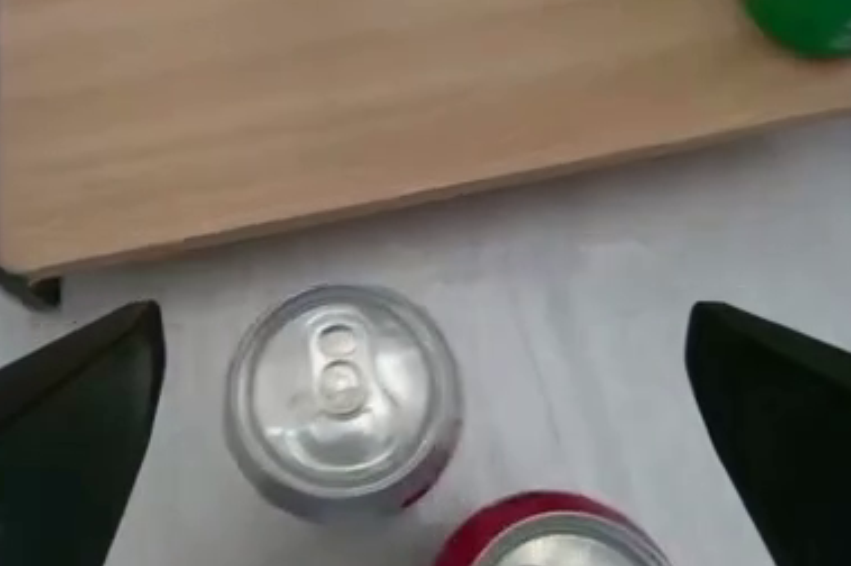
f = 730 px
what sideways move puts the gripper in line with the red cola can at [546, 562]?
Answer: Probably 3.4 centimetres to the right.
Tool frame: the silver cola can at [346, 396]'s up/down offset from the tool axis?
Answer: Approximately 4.9 centimetres down.
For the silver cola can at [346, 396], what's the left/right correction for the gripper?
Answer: Around 1.3 centimetres to the left.
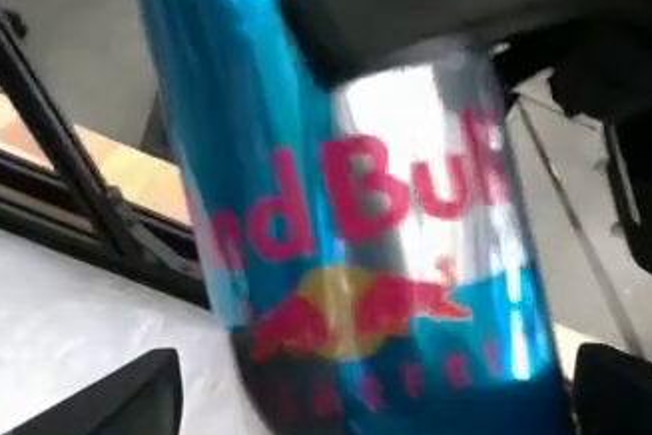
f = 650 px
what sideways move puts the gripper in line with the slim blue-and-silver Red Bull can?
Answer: Probably 0.4 centimetres to the left.
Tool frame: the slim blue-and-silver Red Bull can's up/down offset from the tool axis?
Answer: Approximately 3.0 centimetres up.
